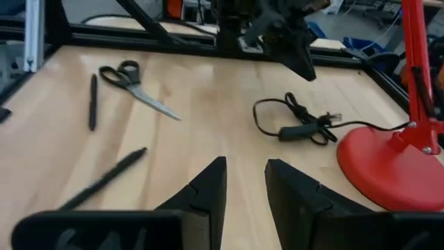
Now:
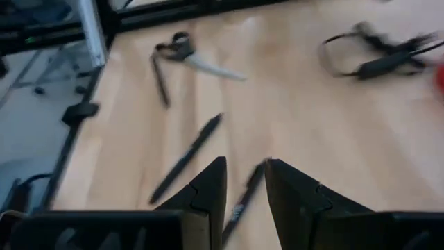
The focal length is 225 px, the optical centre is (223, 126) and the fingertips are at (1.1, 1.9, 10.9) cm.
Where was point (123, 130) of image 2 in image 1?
[30, 145]
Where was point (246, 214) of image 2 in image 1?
out of view
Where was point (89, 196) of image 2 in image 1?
out of view
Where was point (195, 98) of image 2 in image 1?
[125, 127]
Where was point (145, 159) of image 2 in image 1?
[43, 183]
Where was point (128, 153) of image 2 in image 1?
[25, 173]
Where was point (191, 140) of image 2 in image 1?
[104, 171]
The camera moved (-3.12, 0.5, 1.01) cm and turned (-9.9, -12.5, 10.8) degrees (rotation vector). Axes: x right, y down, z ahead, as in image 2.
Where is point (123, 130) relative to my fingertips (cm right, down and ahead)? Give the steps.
Same point in image 1: (30, 145)
Lens distortion: small, but the point shifts too little to triangulate reliably
Depth: about 32.5 cm
Right of the camera = (x - centre x) * depth / focal length = (123 - 223) * 32.5 / 225 = -14.4 cm
Down from the camera = (y - centre y) * depth / focal length = (130 - 126) * 32.5 / 225 = 0.6 cm
From the fingertips = (right, down, depth) - fingertips = (-14.4, 0.6, 32.5) - (1.1, 1.9, 10.9) = (-15.5, -1.3, 21.6) cm
Between the fingers? no
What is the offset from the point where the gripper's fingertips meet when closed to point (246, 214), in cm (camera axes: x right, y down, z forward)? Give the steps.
Same point in image 1: out of view, so can't triangulate
Depth: about 23.2 cm
Right of the camera = (x - centre x) * depth / focal length = (246 - 223) * 23.2 / 225 = 2.4 cm
Down from the camera = (y - centre y) * depth / focal length = (214 - 126) * 23.2 / 225 = 9.1 cm
From the fingertips = (right, down, depth) - fingertips = (2.4, 9.1, 23.2) - (1.1, 1.9, 10.9) = (1.3, 7.2, 12.3) cm
Between the fingers? no
